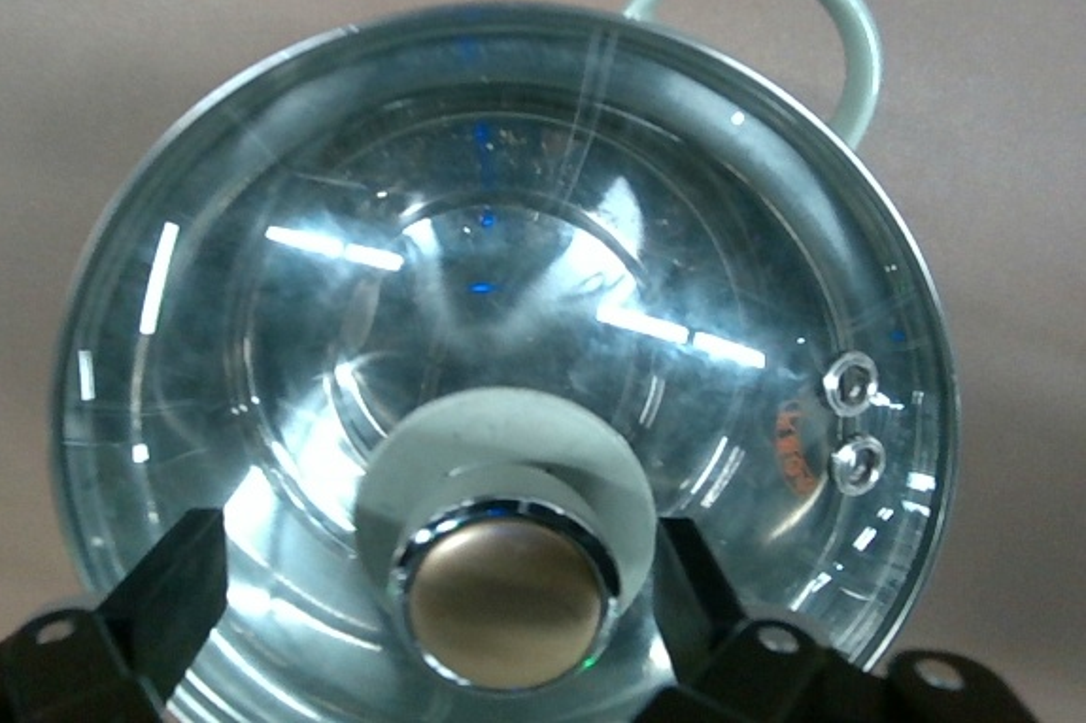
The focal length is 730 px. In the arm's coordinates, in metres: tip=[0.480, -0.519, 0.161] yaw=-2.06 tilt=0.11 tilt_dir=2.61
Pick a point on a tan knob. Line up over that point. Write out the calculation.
Tan knob: pixel (509, 606)
Where the gripper would land: (441, 554)
Offset right in the picture ≈ 0.015 m
Offset up in the picture ≈ 0.009 m (measured in the arm's xy plane; from this camera angle, the point appears below the landing spot)
Picture right, in the arm's axes = (cos(yaw), sin(yaw)) = (cos(-2.06), sin(-2.06)) = (-0.470, -0.883)
Picture up, in the arm's axes = (-sin(yaw), cos(yaw)) = (0.883, -0.470)
Move = offset right × picture right + offset up × picture up = 0.015 × (-0.470, -0.883) + 0.009 × (0.883, -0.470) = (0.001, -0.017) m
Goal = tip + move = (0.480, -0.519) + (0.001, -0.017) = (0.481, -0.536) m
Distance to move = √(0.001² + (-0.017)²) = 0.017 m
Lined up before moving (within 0.02 m)? 0.017 < 0.02, so yes
